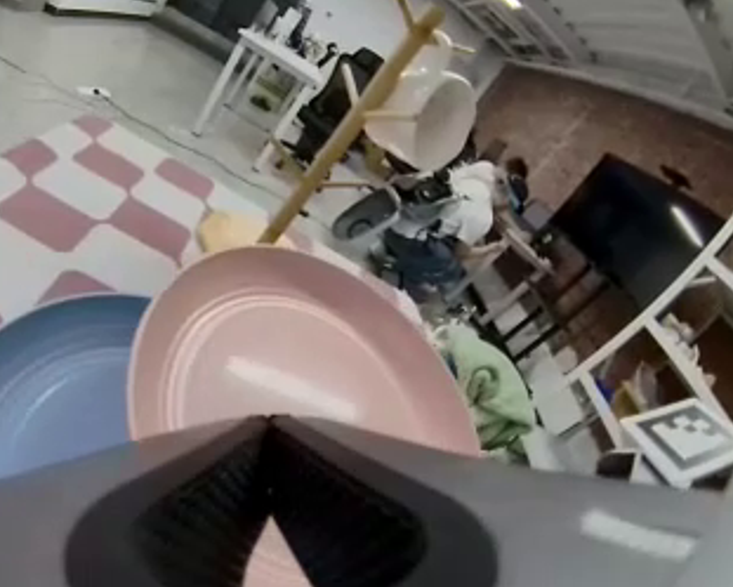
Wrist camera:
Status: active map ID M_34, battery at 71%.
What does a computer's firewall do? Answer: Filters network traffic
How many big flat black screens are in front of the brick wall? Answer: There is one big black screen.
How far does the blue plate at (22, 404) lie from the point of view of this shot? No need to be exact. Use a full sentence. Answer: The camera's distance to the blue plate at (22, 404) comes out to 14 cm.
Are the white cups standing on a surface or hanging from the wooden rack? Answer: Hanging from the rack
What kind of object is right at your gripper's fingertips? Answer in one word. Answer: Plate
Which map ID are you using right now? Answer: Map ID M_34
